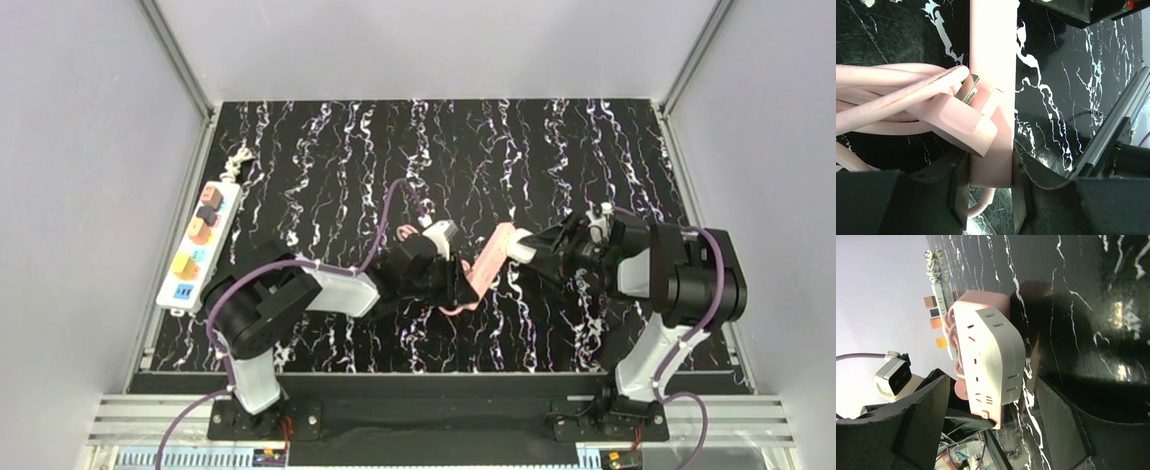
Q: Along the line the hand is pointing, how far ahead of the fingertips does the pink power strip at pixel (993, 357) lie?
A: approx. 0.006 m
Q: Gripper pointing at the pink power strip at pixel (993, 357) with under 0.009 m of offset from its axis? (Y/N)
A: N
